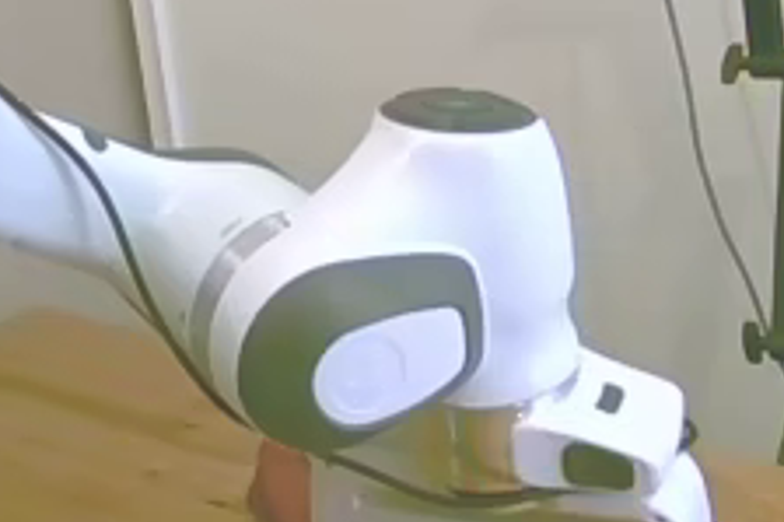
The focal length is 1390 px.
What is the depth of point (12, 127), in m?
0.583
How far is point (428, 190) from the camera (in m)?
0.571
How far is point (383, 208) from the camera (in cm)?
56.8
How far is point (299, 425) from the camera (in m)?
0.558
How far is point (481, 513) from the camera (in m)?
0.669
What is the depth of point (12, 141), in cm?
58.5
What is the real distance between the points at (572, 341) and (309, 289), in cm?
14.6
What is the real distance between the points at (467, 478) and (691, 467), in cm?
10.3
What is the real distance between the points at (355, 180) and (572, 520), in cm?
20.3
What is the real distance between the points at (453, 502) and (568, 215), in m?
0.163
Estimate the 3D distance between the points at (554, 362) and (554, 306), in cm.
2.7
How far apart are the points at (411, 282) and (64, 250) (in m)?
0.162
